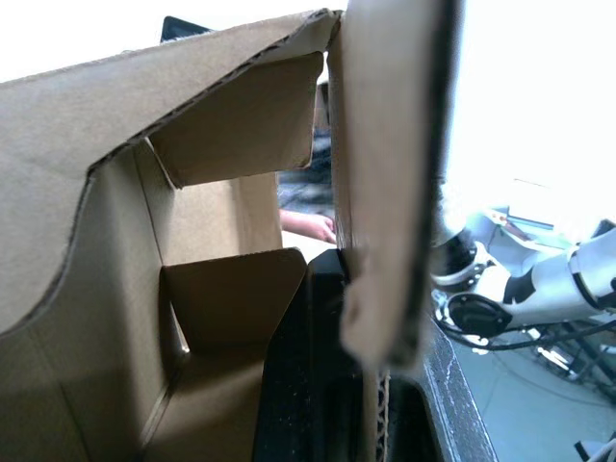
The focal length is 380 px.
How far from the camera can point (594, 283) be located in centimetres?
31.0

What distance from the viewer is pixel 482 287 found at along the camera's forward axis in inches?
15.46

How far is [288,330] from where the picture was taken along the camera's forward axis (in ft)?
0.230

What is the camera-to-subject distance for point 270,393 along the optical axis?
61 mm

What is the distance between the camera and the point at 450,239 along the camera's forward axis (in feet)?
1.242

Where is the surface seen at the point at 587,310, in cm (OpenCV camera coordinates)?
(24.5, 6.9, 32.3)

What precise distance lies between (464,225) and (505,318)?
102 mm

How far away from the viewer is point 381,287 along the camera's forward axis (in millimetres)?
60

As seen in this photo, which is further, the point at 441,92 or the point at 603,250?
the point at 603,250

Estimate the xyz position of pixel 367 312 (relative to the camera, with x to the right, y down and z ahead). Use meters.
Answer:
(0.010, 0.014, 0.065)

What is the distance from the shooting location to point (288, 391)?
0.199ft

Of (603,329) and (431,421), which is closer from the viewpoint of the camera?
(431,421)

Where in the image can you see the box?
[116,318]

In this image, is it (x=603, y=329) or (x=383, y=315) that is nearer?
(x=383, y=315)

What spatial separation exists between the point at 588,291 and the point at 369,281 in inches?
13.45

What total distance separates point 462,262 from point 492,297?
0.047m

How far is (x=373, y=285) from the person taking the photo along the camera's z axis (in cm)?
6.3
